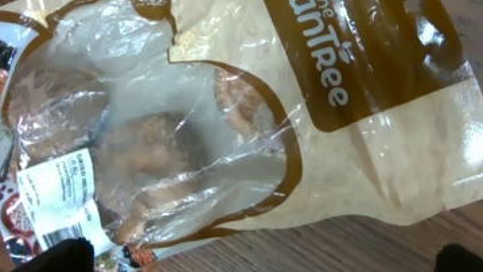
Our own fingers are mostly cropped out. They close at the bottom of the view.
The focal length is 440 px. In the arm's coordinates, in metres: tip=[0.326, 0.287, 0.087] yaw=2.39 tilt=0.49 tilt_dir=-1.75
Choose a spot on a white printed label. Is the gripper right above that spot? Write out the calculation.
White printed label: at (61, 193)
Going straight down, the gripper lands at: (321, 191)
Error right in the picture ~ -0.112 m
Error up in the picture ~ -0.006 m
Picture right, in the arm's axes = (cos(yaw), sin(yaw)) = (cos(2.39), sin(2.39)) = (-0.731, 0.683)
Picture up, in the arm's axes = (-sin(yaw), cos(yaw)) = (-0.683, -0.731)
Move = error right * picture right + error up * picture up = -0.112 * (-0.731, 0.683) + (-0.006) * (-0.683, -0.731) = (0.086, -0.072) m
Target = tip + move = (0.326, 0.287) + (0.086, -0.072) = (0.412, 0.215) m
Length of the move = sqrt(0.086**2 + (-0.072)**2) = 0.112 m
Lined up (within 0.02 m)? 0.112 >= 0.02, so no
